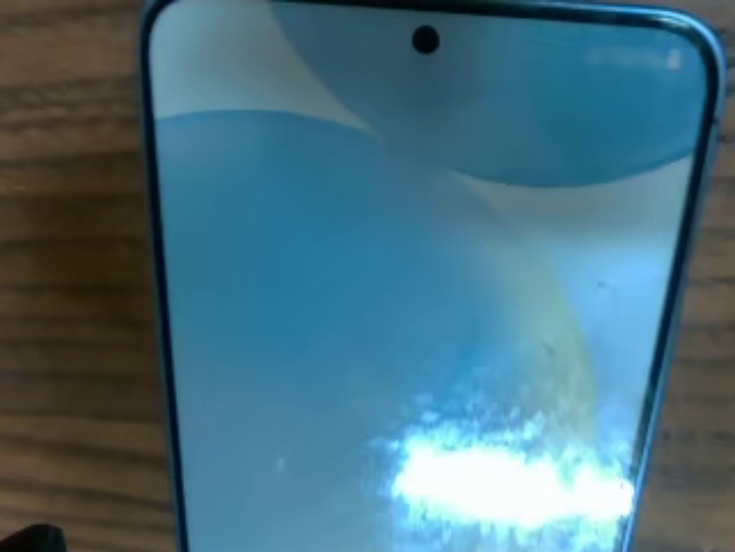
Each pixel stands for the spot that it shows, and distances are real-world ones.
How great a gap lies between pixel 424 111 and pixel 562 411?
0.171 ft

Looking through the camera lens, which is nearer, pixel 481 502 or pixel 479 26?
pixel 479 26

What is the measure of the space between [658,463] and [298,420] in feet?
0.20

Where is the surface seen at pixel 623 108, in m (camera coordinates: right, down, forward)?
(0.035, -0.023, 0.099)

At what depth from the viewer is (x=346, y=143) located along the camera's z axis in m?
0.10

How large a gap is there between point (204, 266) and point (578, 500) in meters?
0.07

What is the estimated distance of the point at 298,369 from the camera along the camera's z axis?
0.391ft

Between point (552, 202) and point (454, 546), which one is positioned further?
point (454, 546)

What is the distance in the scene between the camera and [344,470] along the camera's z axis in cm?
12.5

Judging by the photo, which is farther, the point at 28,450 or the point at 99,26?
the point at 28,450

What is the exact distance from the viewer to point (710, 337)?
0.11 meters

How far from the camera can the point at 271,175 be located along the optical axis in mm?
109

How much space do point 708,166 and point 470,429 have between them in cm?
5.4

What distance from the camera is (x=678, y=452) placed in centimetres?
12.0

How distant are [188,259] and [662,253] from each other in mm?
71

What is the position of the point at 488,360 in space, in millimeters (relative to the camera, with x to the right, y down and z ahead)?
(19, 13, 114)

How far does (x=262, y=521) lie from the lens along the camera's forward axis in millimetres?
131

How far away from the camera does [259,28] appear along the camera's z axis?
102 mm

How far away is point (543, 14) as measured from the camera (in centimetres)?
9.8

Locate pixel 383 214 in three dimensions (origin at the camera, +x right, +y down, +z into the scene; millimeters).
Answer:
(3, -9, 108)

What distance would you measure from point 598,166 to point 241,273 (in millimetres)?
55
